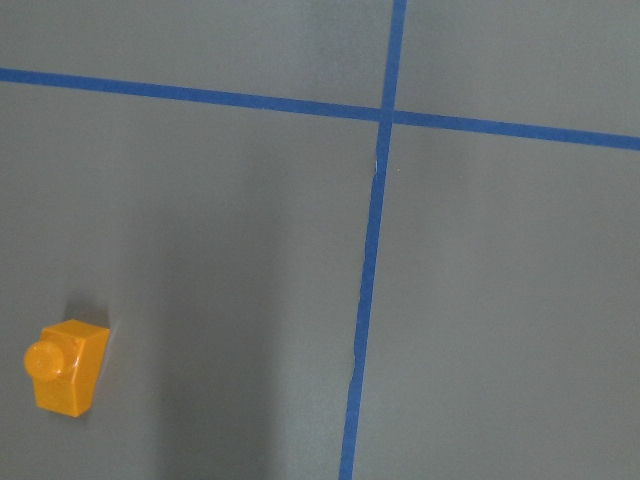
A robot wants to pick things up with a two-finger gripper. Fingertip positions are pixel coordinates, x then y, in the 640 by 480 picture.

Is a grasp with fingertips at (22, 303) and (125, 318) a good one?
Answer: No

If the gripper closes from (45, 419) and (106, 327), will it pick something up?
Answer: Yes

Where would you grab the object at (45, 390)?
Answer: [[16, 376], [120, 359]]

